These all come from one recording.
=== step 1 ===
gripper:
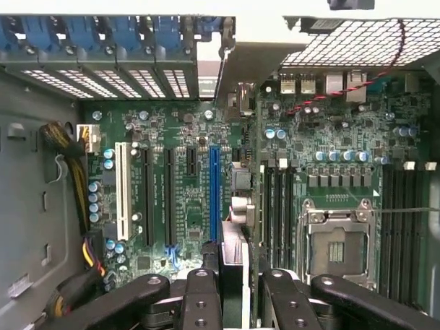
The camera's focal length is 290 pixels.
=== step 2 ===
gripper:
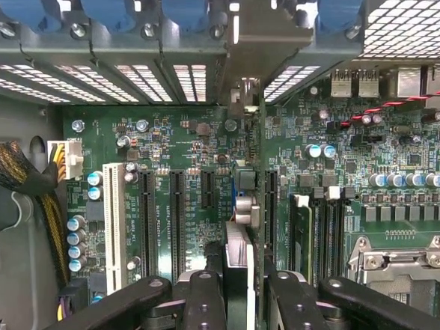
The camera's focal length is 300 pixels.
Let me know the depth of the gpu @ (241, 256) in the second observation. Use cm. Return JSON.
{"value_cm": 12}
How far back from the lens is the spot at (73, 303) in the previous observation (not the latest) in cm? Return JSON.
{"value_cm": 19}
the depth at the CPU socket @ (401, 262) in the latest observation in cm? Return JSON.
{"value_cm": 20}
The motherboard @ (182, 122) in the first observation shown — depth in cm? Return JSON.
{"value_cm": 26}
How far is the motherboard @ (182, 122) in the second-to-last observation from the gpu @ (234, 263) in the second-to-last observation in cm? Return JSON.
{"value_cm": 17}
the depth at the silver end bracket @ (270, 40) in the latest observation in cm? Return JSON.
{"value_cm": 8}
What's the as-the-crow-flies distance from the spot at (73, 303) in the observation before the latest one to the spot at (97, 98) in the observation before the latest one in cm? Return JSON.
{"value_cm": 16}
